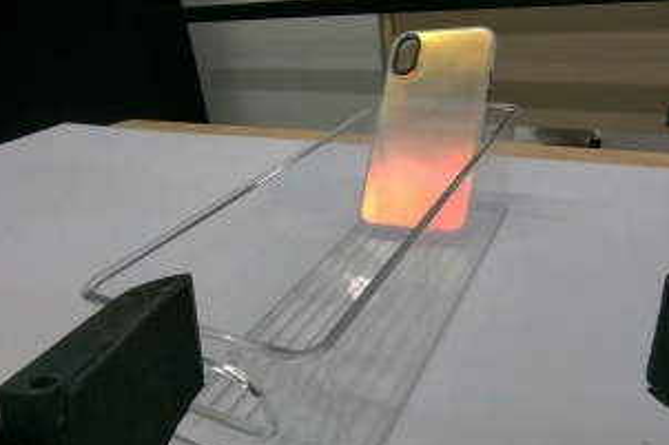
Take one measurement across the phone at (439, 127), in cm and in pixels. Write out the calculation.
Real size ≈ 7.2 cm
Endpoints: (377, 116), (480, 135)
Apparent size = √((480 - 377)² + (135 - 116)²) = 105 px
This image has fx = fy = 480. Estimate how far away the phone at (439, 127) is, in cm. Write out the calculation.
Distance = focal length × real size / apparent size = 480 × 7.2 / 105 = 32.9 cm
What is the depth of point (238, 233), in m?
0.230
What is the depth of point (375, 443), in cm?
17.9
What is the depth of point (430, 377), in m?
0.215
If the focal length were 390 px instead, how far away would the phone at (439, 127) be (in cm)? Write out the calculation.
Distance = focal length × real size / apparent size = 390 × 7.2 / 105 = 26.7 cm
